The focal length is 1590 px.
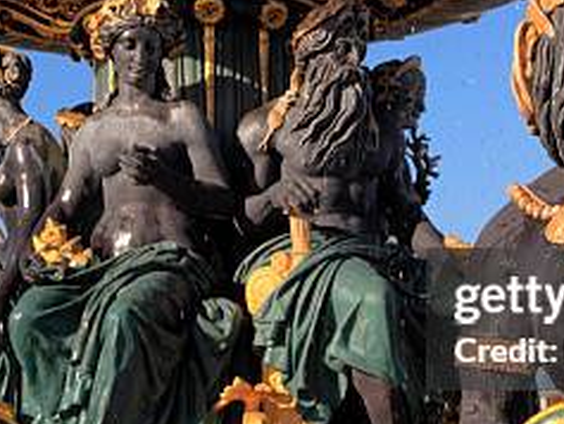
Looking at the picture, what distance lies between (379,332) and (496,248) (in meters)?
2.73

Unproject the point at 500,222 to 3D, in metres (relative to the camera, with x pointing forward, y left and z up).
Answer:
(3.60, -0.50, -0.02)

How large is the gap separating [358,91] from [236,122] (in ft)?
4.19

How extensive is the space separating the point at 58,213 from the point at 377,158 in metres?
1.48

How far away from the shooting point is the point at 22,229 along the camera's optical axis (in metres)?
7.31

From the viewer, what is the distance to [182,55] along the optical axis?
8045 mm

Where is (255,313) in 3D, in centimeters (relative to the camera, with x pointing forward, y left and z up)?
(672, 11, -42)

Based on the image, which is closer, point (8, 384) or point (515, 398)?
point (515, 398)

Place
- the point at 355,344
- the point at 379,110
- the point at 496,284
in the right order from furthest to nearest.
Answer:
the point at 379,110 → the point at 355,344 → the point at 496,284

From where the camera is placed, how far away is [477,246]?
361 centimetres

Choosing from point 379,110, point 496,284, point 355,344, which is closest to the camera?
point 496,284

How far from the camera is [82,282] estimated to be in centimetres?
681

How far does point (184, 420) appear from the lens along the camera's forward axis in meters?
6.51

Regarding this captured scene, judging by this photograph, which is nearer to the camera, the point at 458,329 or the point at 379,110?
the point at 458,329

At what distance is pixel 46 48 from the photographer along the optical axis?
9593mm

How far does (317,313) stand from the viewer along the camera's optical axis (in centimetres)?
637

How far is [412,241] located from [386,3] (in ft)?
6.88

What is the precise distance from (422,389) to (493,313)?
291 centimetres

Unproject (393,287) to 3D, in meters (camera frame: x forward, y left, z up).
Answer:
(6.38, -0.45, -0.30)

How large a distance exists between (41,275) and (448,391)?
180 cm

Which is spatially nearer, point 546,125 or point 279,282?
point 546,125

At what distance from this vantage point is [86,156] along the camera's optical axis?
7.29 metres

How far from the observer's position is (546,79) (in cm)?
358
